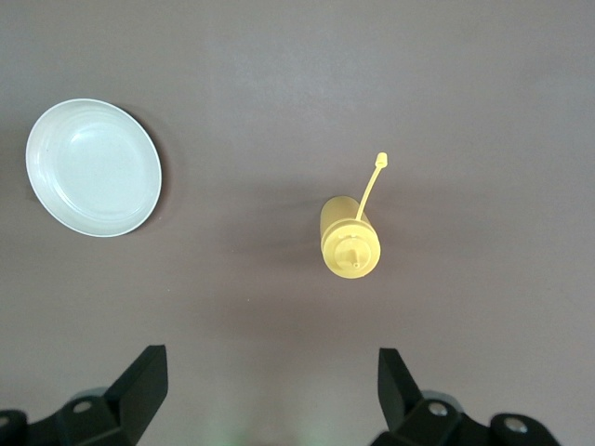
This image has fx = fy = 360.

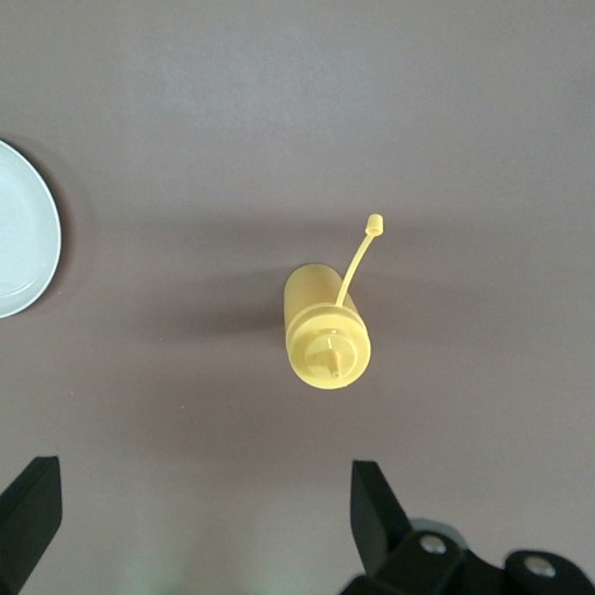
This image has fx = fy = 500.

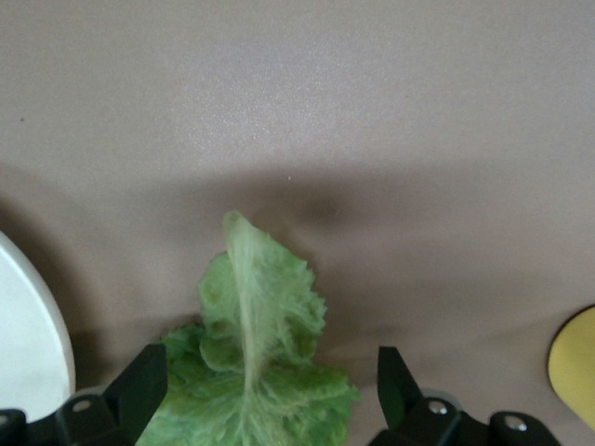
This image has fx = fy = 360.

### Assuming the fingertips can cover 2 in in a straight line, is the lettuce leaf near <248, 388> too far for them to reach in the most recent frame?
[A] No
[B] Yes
[A] No

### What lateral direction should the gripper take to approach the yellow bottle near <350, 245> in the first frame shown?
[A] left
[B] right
[B] right

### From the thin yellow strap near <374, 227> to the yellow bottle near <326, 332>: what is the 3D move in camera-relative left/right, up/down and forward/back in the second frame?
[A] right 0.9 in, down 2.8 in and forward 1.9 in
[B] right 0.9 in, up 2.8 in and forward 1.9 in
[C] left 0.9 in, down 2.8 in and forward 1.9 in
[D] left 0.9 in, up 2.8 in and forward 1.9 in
[C] left 0.9 in, down 2.8 in and forward 1.9 in

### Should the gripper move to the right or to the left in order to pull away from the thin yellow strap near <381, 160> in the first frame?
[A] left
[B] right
[A] left

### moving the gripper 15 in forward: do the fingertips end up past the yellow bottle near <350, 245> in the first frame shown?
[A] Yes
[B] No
[A] Yes

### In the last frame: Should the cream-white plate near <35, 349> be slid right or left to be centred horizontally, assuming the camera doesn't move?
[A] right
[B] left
[A] right

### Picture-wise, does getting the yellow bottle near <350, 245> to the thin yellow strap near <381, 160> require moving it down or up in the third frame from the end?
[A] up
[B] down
[A] up

